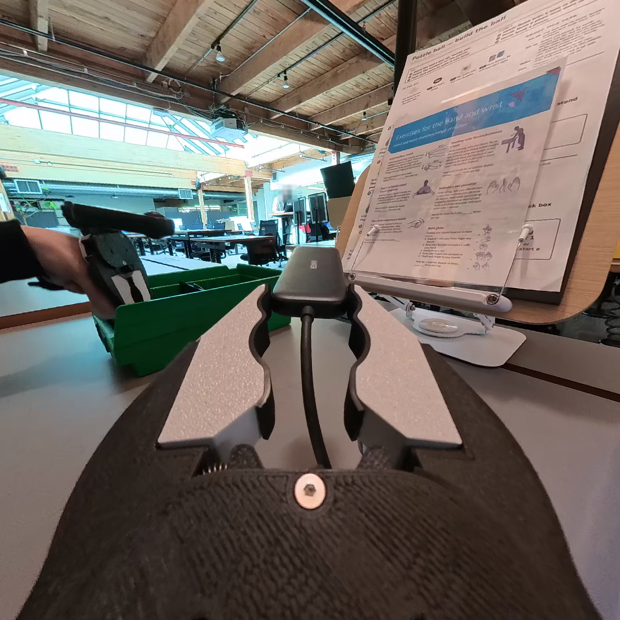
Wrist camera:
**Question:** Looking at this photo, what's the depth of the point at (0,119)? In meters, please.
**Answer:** Close to 4.396 m.

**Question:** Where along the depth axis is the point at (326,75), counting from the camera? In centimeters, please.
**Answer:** Approximately 464.4 cm.

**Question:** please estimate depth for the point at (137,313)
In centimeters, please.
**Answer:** It's roughly 31.9 cm from the lens.

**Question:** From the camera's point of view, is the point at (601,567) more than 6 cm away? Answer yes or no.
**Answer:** Yes

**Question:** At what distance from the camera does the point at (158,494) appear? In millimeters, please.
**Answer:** The depth is 52 mm.

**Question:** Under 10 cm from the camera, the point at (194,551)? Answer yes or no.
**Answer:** Yes

